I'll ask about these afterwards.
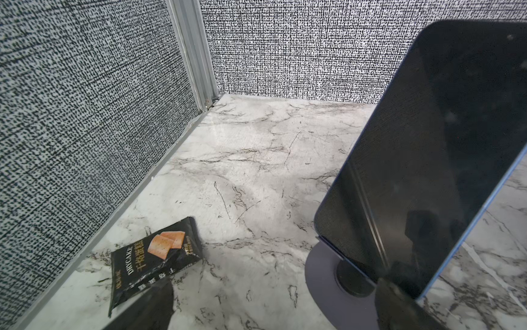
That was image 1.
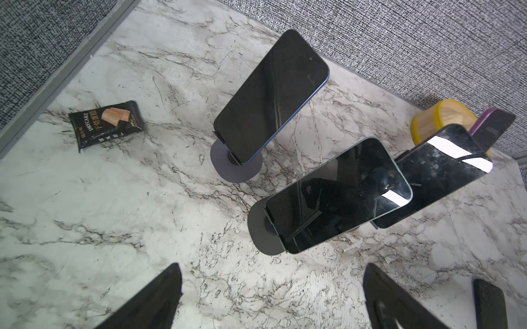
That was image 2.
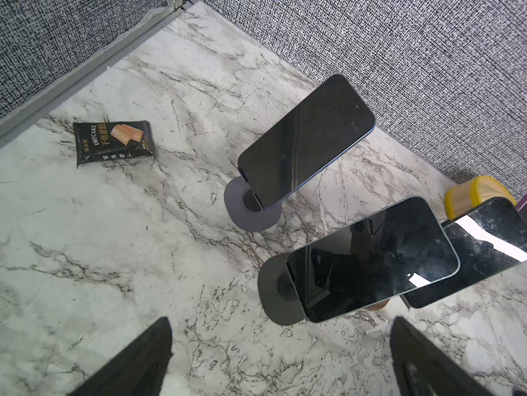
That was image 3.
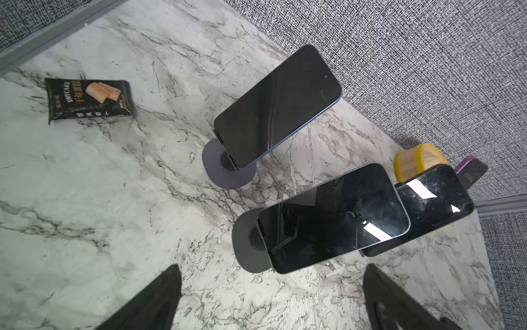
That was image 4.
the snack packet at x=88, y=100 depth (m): 0.211
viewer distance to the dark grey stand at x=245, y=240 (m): 0.258
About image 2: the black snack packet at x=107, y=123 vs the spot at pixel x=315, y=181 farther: black snack packet at x=107, y=123
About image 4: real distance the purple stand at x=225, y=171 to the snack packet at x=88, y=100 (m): 0.175
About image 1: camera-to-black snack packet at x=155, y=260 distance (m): 0.175
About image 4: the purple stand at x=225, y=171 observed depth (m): 0.277
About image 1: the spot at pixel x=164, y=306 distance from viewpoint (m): 0.087
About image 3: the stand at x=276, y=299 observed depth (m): 0.273
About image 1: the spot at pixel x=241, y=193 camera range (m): 0.245
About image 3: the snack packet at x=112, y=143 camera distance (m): 0.263
